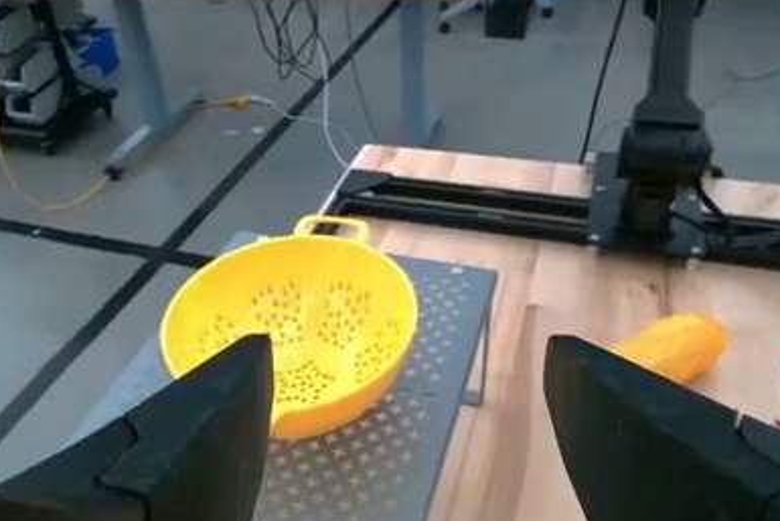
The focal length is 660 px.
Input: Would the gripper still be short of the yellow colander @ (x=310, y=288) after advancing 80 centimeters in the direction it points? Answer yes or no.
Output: No.
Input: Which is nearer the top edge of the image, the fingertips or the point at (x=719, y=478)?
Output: The fingertips.
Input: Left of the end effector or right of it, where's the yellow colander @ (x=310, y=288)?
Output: Left.
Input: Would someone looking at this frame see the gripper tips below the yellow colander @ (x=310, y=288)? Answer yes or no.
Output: Yes.
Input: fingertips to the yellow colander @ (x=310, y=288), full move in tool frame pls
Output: Left 4.1 centimeters / down 12.2 centimeters / forward 32.3 centimeters.
